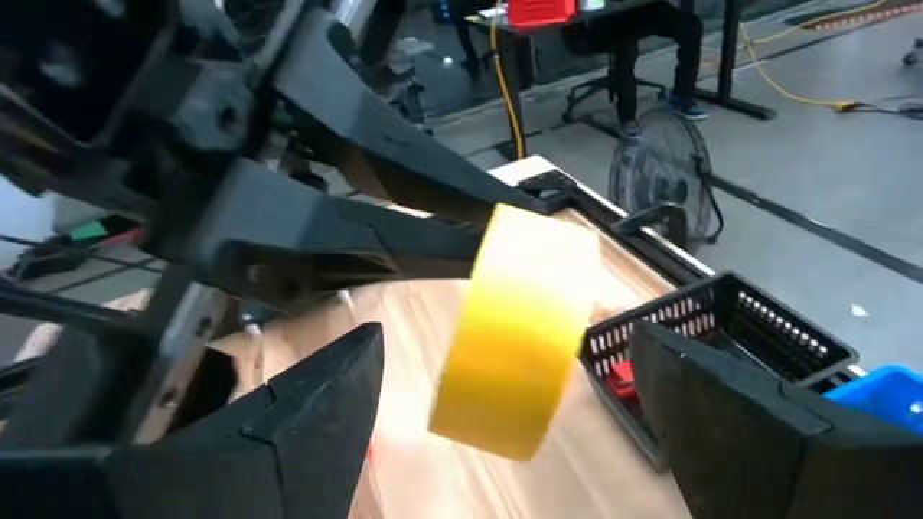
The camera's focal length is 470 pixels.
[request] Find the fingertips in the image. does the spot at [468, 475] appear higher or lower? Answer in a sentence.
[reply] In the image, the spot at [468, 475] appears lower than the fingertips.
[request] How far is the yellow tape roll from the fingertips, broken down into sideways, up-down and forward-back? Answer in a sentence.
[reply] Travel 0.0 centimeters to the right, 1.2 centimeters up and 1.2 centimeters back.
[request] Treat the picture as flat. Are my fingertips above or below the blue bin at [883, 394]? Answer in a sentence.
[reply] The fingertips appear above the blue bin at [883, 394] in the picture.
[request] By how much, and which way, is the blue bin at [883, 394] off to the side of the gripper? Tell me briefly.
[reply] Around 23.8 centimeters to the right.
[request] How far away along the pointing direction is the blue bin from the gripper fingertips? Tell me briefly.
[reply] Something like 13.7 centimeters.
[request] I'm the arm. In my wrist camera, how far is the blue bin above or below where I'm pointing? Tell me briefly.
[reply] 11.7 centimeters down in the tool frame.
